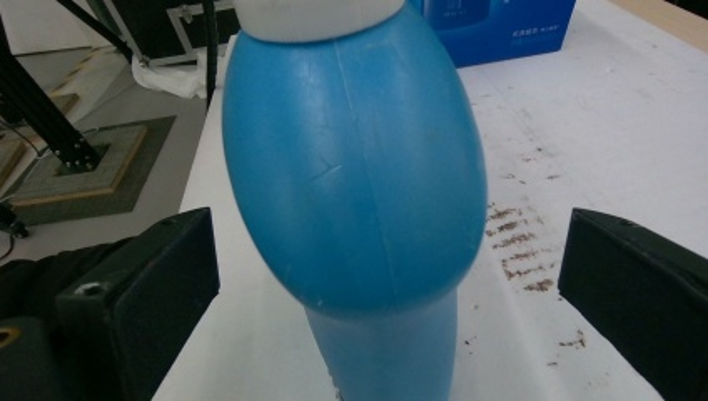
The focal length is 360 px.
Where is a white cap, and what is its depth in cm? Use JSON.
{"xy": [276, 20], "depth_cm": 5.8}
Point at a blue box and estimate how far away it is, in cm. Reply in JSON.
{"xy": [490, 30], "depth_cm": 36.3}
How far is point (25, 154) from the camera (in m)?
1.606
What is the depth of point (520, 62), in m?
0.381
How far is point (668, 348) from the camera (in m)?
0.065
